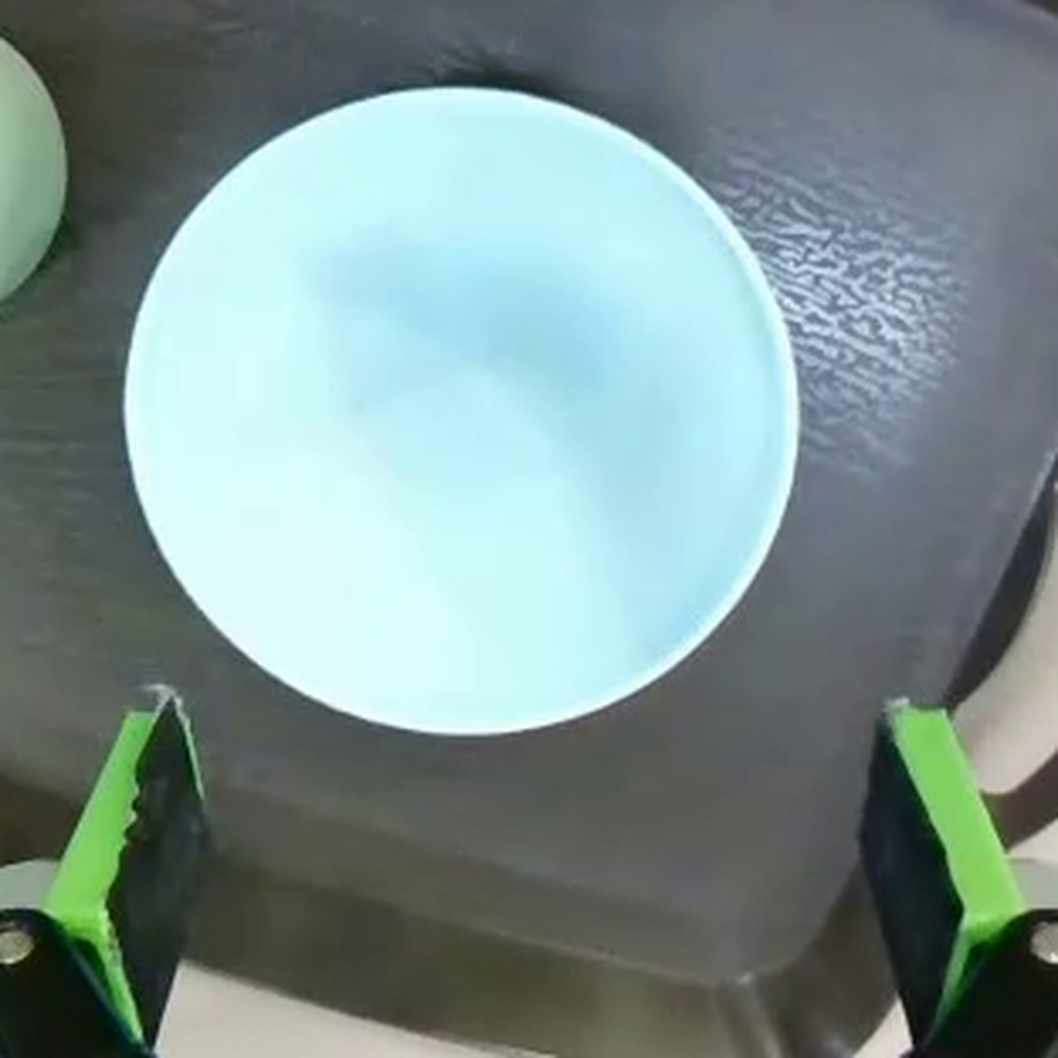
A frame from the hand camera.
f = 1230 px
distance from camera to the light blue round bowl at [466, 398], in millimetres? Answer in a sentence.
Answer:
Seen from the camera, the light blue round bowl at [466, 398] lies at a depth of 213 mm.
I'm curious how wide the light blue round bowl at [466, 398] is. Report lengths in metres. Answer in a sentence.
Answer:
Measured across, the light blue round bowl at [466, 398] comes to 0.113 m.
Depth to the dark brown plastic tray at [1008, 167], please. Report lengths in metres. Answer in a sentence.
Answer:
The dark brown plastic tray at [1008, 167] is at a depth of 0.242 m.
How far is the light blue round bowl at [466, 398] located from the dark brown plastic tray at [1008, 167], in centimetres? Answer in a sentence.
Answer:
In the real scene, the light blue round bowl at [466, 398] and the dark brown plastic tray at [1008, 167] are separated by 12.6 cm, point to point.
